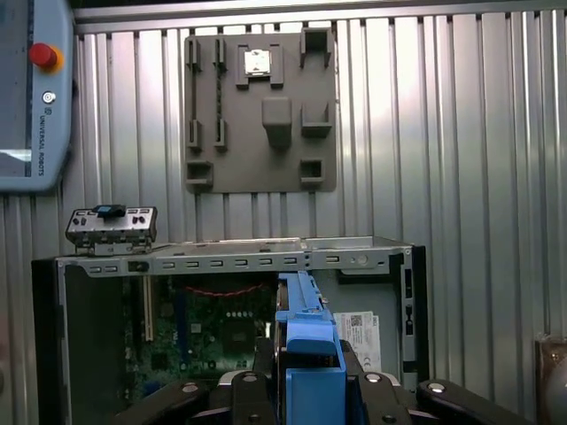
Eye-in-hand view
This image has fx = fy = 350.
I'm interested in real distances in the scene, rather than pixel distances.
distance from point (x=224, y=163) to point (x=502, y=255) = 40.2 cm.
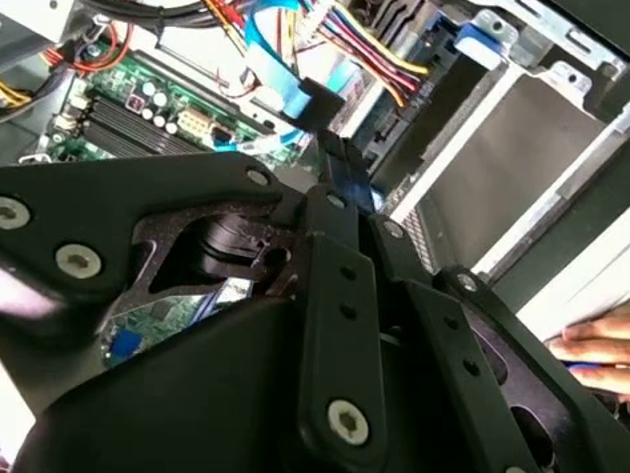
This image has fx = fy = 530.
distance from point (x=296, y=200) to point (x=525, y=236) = 13.2 cm.
